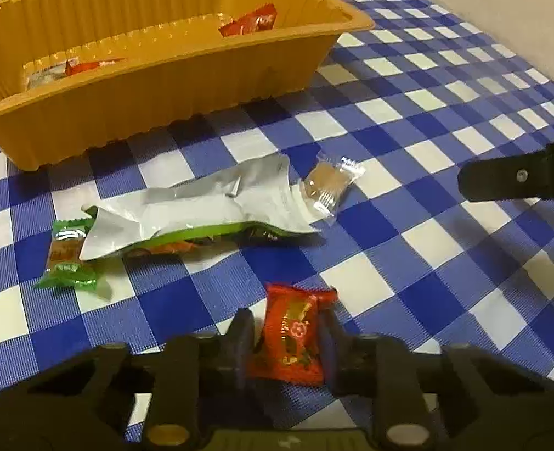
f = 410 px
What's farther from the viewpoint: point column 221, row 263 or point column 307, row 411?
Point column 221, row 263
If I'm looking through this camera, how far away is point column 62, row 204?
About 0.207 metres
For this image, determine the depth of point column 85, row 394.
About 0.069 metres
How far from the camera would you say point column 277, row 342 is?
About 0.148 metres
Where along the depth axis is point column 163, row 101, counting from the camera?
About 0.233 metres
